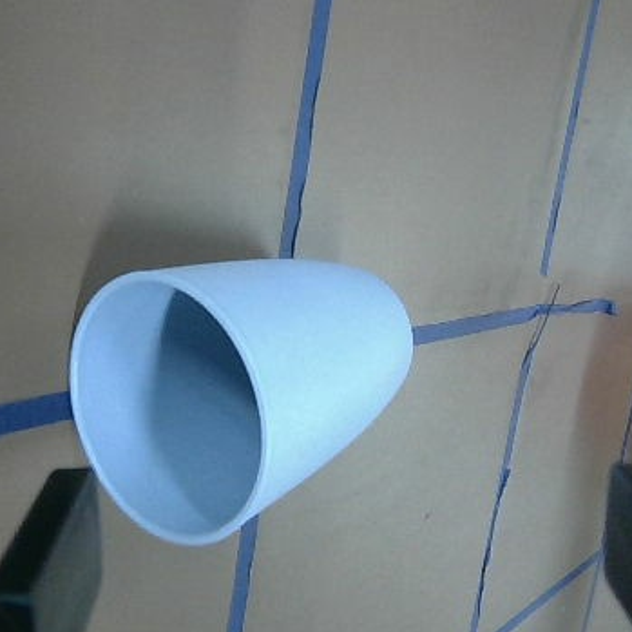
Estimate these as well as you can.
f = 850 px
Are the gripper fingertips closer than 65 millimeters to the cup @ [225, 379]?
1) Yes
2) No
2
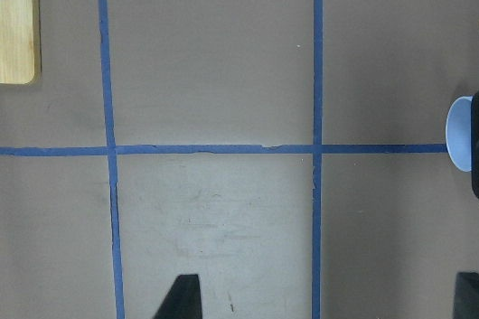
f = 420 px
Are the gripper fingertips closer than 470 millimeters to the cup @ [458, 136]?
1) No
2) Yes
2
